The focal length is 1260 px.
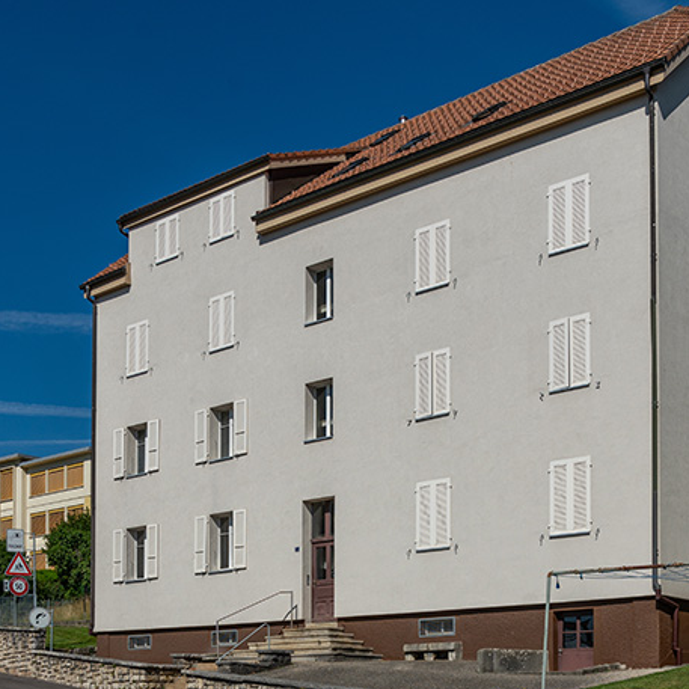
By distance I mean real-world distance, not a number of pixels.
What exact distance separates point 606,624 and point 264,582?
1008 centimetres

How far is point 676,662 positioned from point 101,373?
803 inches

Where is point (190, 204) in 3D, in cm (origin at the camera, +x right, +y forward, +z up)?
(-412, 3429, 376)

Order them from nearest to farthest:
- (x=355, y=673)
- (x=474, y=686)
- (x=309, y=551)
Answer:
1. (x=474, y=686)
2. (x=355, y=673)
3. (x=309, y=551)

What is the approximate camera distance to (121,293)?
1431 inches

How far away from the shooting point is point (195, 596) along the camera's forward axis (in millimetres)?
32030

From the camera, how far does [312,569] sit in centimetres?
2899

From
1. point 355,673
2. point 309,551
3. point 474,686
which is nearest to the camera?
point 474,686

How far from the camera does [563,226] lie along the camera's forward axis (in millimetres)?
24641

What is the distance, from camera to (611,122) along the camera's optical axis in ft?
79.3

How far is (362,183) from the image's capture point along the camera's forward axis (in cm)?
2902

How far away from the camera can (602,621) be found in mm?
22439

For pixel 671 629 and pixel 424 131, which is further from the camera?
pixel 424 131

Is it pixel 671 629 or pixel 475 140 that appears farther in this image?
pixel 475 140

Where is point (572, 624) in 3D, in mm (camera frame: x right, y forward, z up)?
(4275, 23276, -5266)

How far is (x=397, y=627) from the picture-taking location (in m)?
26.4

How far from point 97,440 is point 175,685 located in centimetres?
1093

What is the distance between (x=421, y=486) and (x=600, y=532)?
4.77 meters

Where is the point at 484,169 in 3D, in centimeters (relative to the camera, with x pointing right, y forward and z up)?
(294, 2643, 366)

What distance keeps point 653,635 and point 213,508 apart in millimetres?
13590

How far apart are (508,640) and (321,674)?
3669 mm

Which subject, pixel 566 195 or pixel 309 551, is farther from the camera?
pixel 309 551

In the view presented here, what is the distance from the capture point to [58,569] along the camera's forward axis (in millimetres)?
66828
